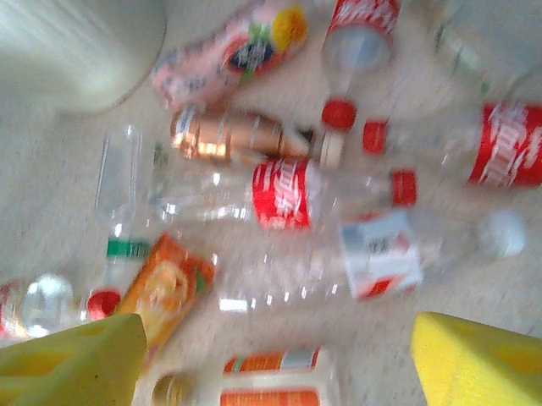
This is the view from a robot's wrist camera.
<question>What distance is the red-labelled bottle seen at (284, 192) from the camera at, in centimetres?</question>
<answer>26.5 cm</answer>
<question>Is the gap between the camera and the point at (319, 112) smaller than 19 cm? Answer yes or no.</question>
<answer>no</answer>
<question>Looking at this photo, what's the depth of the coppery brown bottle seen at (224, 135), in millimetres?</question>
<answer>308 mm</answer>
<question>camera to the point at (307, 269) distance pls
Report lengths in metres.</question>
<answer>0.245 m</answer>
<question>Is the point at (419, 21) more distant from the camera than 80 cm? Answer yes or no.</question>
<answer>no</answer>
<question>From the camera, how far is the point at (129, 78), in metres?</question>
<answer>0.419 m</answer>
